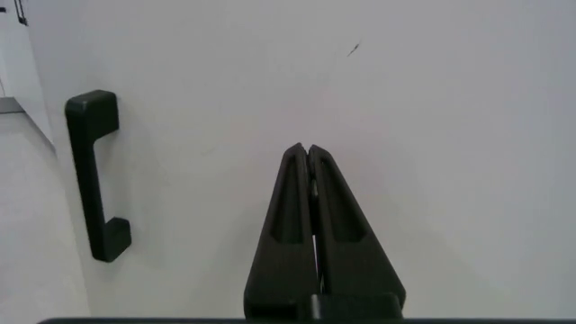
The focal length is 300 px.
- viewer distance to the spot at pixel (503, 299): 221 millimeters
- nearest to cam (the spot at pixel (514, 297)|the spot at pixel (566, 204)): The spot at pixel (566, 204)
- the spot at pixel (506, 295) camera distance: 219 millimeters
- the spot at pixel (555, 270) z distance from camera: 200 millimeters
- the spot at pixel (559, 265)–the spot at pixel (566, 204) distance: 45 millimeters
